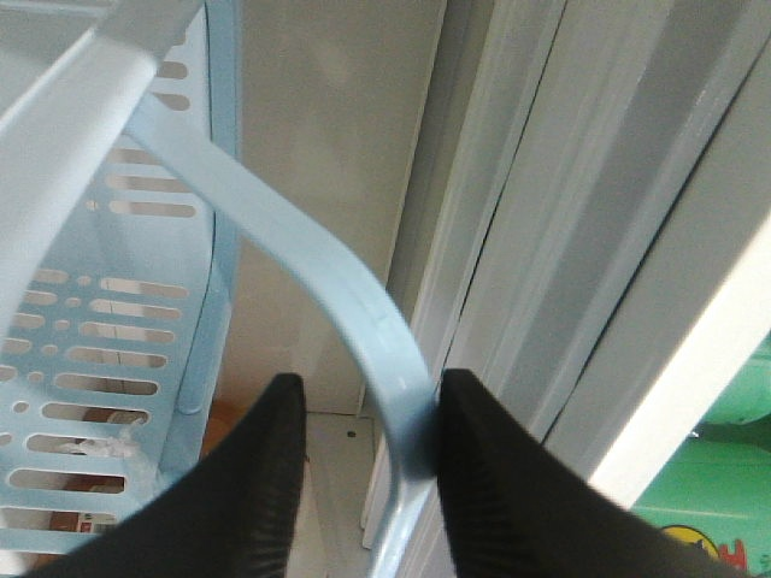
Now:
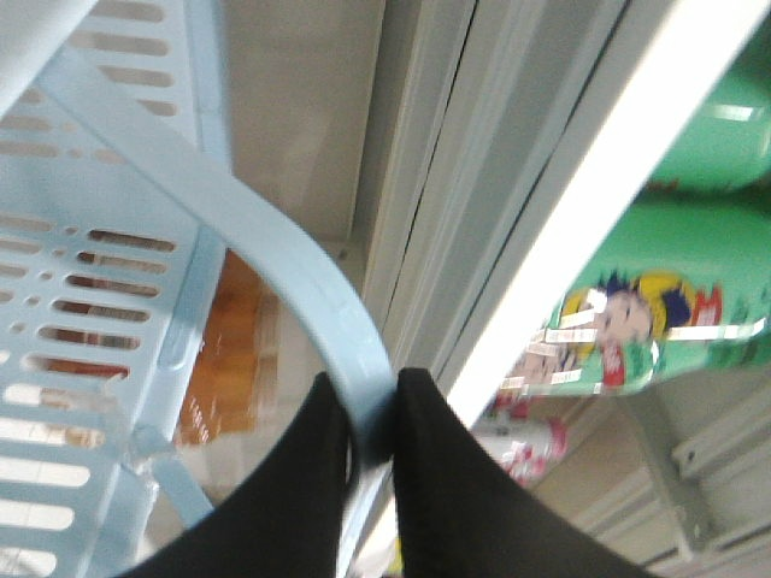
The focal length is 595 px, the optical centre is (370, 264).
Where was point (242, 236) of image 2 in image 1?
moved
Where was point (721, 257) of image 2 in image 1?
[740, 508]
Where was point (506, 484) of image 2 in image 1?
on the gripper
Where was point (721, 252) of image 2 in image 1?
[739, 502]
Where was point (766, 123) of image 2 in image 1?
out of view
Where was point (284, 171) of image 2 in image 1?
[298, 347]
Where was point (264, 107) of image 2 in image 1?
[283, 289]
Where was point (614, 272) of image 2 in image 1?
hidden
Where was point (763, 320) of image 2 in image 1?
out of view
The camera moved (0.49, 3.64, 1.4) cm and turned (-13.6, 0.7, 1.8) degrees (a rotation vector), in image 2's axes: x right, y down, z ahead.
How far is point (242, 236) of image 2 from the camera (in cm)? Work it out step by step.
Same point in image 1: it moved, so can't triangulate
Estimated depth: about 10.3 cm
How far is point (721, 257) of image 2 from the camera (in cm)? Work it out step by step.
Same point in image 1: (740, 508)
Lens distortion: small
With the camera's turn undone = (740, 508) rotated by (13.6, -0.7, -1.8) degrees = (712, 343)
Disparity in y = 343 - 257 = 86 px
Pixels from centre = 343 - 264 = 79 px
Depth = (focal length * move down - pixels from centre * move ahead) / disparity = (595 * 3.64 - 79 * 1.4) / 86 = (2165.8 - 110.6) / 86 = 2055.2 / 86 = 23.9 cm
